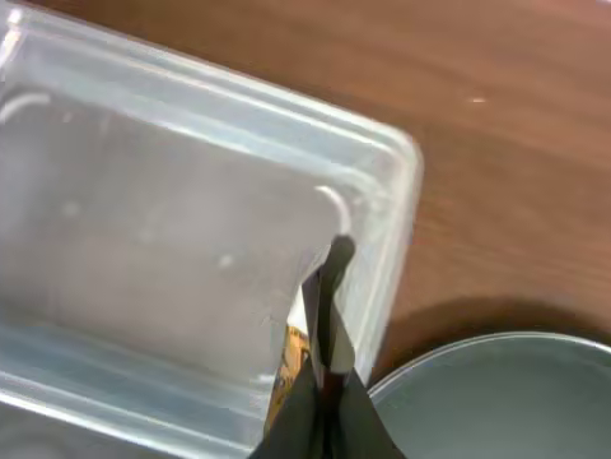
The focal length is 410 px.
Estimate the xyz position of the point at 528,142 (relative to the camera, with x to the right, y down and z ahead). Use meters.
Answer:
(0.184, -0.072, 0.327)

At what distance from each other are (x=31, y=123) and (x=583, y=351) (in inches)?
17.57

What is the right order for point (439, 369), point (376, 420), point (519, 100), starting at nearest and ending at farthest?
point (376, 420) → point (439, 369) → point (519, 100)

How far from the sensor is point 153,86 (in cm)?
31.0

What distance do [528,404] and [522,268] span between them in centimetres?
10.2

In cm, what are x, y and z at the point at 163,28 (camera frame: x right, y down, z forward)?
(-11.4, -16.3, 34.1)

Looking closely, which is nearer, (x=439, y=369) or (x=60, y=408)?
(x=60, y=408)

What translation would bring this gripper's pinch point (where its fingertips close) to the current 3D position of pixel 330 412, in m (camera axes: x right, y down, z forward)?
(-0.001, -0.001, -0.022)

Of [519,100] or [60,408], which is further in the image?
[519,100]

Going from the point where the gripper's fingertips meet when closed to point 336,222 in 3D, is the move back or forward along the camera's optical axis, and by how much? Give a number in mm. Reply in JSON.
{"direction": "forward", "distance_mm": 221}

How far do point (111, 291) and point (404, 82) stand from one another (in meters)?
0.28

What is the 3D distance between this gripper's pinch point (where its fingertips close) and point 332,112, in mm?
158

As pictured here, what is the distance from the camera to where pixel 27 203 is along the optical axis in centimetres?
32.0

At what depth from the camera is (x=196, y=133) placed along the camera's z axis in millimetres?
326

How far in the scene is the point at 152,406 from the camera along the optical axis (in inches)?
10.23

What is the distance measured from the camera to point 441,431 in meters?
0.29

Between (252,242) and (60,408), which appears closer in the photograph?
(60,408)

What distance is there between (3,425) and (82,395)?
0.12 metres

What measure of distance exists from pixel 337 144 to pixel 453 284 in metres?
0.14

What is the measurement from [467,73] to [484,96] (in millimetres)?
24

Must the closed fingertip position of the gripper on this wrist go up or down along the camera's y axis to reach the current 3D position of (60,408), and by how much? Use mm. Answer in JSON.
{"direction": "down", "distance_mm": 53}

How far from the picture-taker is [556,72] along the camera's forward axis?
33.4cm

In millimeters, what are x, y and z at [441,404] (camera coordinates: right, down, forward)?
(99, 128, 294)

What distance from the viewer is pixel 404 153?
21.6 cm

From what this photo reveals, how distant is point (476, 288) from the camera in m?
0.31

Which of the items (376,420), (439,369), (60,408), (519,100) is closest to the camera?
(376,420)

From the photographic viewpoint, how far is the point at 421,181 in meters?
0.32
